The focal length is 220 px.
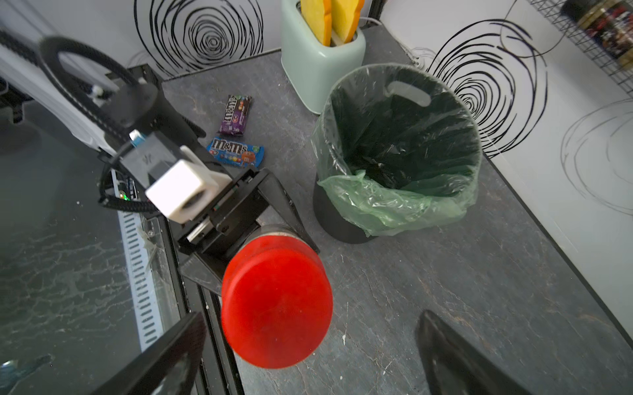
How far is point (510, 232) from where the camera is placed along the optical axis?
50.4cm

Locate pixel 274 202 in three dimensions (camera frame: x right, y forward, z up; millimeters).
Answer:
(-33, 204, -5)

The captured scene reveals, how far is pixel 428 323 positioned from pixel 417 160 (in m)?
0.33

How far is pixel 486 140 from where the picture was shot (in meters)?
0.60

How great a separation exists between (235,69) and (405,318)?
0.70 meters

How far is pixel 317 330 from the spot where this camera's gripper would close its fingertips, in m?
0.04

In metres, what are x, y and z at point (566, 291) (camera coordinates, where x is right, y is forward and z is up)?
(0.542, 0.466, -0.187)

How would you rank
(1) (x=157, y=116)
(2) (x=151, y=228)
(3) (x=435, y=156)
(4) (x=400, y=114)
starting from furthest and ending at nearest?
(2) (x=151, y=228)
(4) (x=400, y=114)
(3) (x=435, y=156)
(1) (x=157, y=116)

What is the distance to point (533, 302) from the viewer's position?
0.45m

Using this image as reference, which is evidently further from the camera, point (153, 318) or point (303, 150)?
point (303, 150)

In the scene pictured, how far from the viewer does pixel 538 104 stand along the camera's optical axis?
18.85 inches

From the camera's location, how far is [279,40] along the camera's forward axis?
0.70 metres

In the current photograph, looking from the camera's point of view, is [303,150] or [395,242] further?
[303,150]

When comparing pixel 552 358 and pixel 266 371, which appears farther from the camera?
pixel 552 358

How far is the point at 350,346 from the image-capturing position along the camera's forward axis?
1.323 ft

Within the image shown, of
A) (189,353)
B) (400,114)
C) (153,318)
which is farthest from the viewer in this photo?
(153,318)

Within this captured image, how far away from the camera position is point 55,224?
43.8 centimetres

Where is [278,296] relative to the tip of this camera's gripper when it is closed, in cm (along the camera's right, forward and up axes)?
(-1.8, 2.9, -0.1)

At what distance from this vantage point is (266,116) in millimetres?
568

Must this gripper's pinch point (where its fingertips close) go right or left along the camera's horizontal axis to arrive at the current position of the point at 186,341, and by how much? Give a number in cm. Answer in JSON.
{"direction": "left", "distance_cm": 4.6}

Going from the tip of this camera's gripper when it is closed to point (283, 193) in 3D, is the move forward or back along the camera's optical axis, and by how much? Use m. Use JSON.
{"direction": "forward", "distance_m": 0.112}

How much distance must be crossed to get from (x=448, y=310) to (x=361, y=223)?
0.957 ft

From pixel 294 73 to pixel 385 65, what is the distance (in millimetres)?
313

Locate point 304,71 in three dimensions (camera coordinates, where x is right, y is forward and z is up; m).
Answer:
(-0.013, 0.500, 0.265)

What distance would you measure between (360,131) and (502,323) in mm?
453

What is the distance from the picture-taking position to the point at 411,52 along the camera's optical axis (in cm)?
71.0

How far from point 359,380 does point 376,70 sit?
0.47 metres
